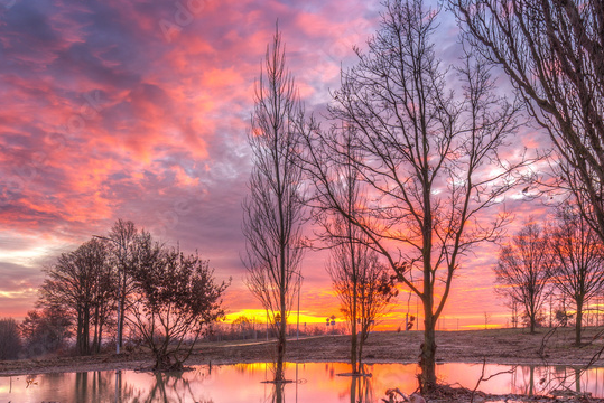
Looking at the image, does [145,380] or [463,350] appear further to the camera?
[463,350]

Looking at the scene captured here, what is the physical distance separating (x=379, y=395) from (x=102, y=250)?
28.2 m

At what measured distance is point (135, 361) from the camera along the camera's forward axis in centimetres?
3066

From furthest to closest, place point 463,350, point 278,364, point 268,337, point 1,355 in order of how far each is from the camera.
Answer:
point 1,355, point 268,337, point 463,350, point 278,364

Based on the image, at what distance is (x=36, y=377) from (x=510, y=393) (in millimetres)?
18836

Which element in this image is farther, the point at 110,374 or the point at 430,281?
the point at 110,374

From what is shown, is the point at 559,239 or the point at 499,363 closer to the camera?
the point at 499,363

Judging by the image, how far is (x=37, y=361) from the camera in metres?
31.7

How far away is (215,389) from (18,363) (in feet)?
62.8

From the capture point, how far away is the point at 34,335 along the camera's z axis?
5309cm

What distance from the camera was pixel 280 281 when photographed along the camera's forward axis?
64.4ft

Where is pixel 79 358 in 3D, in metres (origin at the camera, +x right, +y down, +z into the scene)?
(-14.11, 9.96, 33.14)

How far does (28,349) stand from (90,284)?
28.5 m

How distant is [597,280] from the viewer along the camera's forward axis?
969 inches

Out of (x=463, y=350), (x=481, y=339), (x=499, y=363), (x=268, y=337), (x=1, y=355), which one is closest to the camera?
(x=499, y=363)

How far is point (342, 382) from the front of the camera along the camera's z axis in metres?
17.5

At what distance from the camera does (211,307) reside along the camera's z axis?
2613cm

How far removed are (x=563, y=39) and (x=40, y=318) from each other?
4765 cm

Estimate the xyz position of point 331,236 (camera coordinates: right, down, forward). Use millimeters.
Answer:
(763, 972, 14439)

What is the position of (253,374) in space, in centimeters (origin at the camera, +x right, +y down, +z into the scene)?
(-199, 701, 2142)

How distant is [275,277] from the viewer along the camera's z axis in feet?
66.0

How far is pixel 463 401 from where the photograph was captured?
12681 mm

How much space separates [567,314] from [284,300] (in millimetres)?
26251
